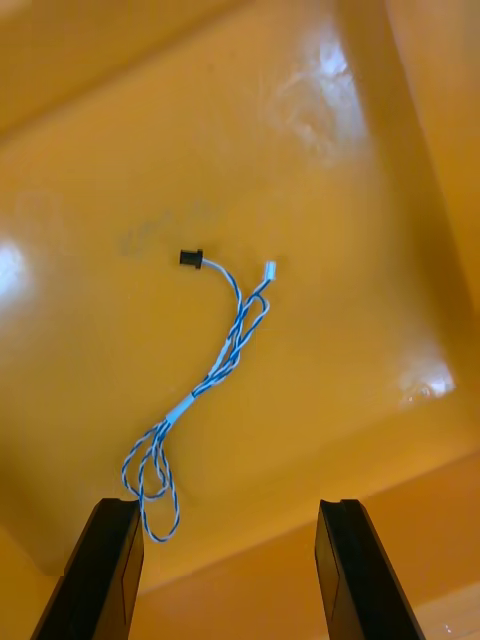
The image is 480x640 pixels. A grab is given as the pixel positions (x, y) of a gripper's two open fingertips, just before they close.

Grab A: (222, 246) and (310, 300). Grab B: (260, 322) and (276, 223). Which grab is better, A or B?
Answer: A

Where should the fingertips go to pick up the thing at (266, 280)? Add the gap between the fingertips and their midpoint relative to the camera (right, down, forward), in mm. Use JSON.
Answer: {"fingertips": [[214, 257], [310, 303]], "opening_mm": 55, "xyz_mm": [16, -19, 197]}

